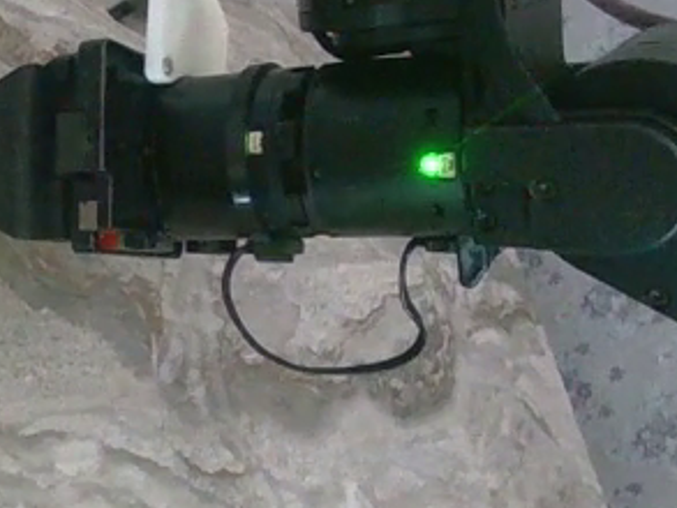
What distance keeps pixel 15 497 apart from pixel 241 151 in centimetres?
16.5

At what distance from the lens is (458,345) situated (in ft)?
2.046

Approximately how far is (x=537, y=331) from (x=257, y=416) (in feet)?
1.073

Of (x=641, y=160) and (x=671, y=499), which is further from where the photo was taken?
(x=671, y=499)

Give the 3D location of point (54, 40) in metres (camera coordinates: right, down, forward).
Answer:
(-0.145, -0.109, 0.449)

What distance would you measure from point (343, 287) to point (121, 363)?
0.605 feet

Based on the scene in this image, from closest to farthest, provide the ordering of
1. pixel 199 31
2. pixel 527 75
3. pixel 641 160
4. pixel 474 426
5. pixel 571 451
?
pixel 641 160 < pixel 527 75 < pixel 199 31 < pixel 474 426 < pixel 571 451

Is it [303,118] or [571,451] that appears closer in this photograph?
[303,118]

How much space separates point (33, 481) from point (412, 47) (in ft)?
0.713

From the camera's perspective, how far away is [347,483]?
0.483m

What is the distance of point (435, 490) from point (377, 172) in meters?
0.316

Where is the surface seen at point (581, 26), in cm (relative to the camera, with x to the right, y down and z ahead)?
(19.8, -18.9, 79.7)

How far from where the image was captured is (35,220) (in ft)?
0.971

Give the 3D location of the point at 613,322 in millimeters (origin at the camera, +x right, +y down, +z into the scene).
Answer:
(217, 55, 767)

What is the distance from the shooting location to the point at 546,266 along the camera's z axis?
802 millimetres

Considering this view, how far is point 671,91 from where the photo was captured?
234 millimetres

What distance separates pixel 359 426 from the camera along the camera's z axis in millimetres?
511

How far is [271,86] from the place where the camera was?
0.290m

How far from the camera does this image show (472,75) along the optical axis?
0.259 metres

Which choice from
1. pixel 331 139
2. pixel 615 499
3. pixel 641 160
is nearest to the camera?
pixel 641 160

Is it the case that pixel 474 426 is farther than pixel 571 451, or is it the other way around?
pixel 571 451

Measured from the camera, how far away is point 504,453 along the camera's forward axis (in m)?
0.613
